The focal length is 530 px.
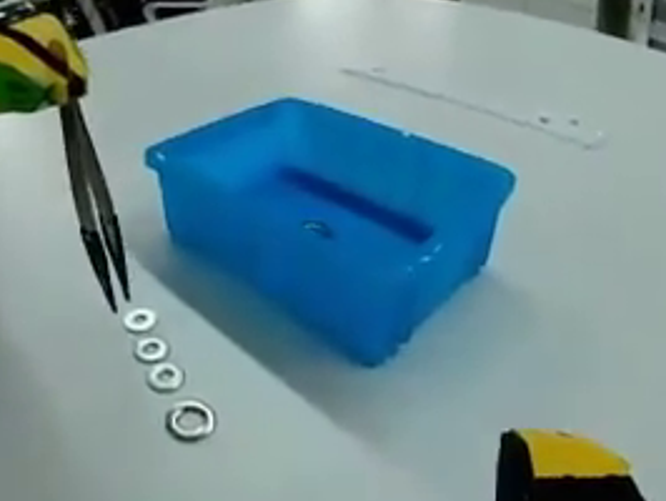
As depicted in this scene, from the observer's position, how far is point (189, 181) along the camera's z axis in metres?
0.25

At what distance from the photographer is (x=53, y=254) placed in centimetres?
27.5

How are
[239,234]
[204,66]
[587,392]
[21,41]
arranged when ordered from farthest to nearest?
[204,66]
[239,234]
[587,392]
[21,41]

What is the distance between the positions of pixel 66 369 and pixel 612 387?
24.6cm

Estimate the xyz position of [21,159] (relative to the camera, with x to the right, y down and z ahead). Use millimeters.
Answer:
(-255, -74, 377)

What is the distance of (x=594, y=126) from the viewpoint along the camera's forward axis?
1.534ft

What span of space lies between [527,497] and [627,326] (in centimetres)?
19.7

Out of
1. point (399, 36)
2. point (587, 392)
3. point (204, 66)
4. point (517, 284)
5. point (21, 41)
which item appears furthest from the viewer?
point (399, 36)

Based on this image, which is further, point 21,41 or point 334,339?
point 334,339

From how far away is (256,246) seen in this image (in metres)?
0.24

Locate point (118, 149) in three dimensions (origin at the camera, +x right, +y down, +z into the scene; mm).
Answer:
(-171, -82, 395)

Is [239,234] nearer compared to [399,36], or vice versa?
[239,234]

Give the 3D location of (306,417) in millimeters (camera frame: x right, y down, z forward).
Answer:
(-8, 65, 202)

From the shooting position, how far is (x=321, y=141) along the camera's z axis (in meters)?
0.34

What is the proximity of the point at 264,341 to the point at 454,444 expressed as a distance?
0.315 ft

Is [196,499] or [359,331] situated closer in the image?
[196,499]

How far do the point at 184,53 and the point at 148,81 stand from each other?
0.12 m

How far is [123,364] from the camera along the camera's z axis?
0.21 meters

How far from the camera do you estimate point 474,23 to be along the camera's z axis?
32.98 inches

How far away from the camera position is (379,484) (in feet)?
0.58

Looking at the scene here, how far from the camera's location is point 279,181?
349 mm

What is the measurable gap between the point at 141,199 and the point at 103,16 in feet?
7.46

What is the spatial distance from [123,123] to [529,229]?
0.35m
